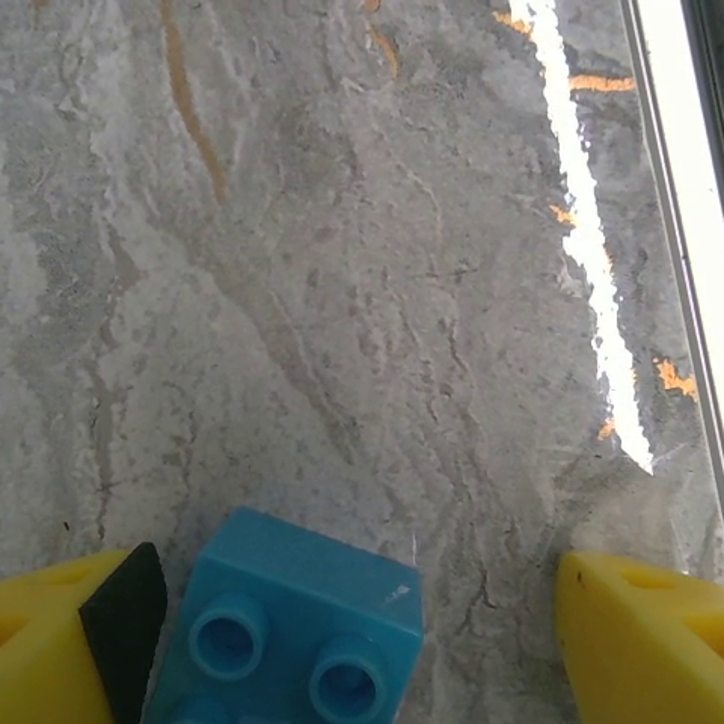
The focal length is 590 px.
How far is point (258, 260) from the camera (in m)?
0.09
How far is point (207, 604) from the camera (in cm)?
7.6
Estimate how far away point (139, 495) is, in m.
0.10
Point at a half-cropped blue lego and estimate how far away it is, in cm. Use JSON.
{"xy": [285, 635], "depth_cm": 7.6}
